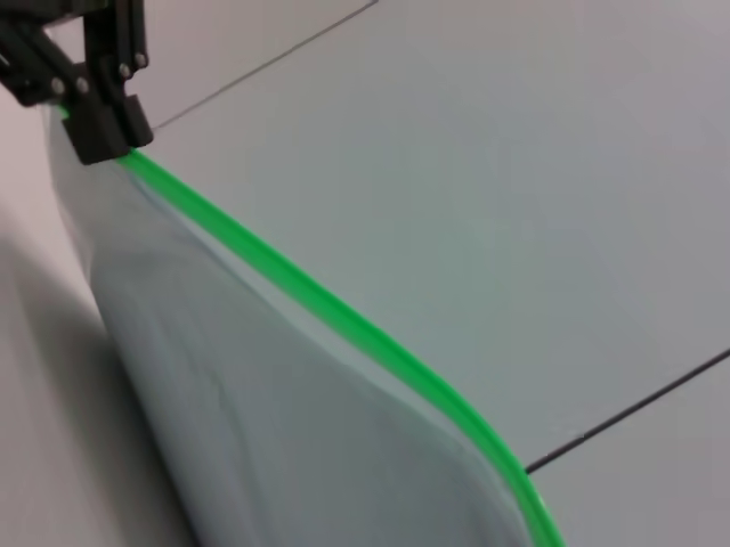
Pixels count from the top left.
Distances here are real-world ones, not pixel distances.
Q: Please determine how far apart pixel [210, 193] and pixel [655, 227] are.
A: 325 millimetres
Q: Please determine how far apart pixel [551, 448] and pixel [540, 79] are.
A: 273 millimetres
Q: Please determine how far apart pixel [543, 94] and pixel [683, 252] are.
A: 157 millimetres
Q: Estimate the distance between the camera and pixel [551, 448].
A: 411 millimetres
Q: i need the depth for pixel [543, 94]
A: 515 millimetres
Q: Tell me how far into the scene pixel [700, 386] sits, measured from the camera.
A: 403 millimetres
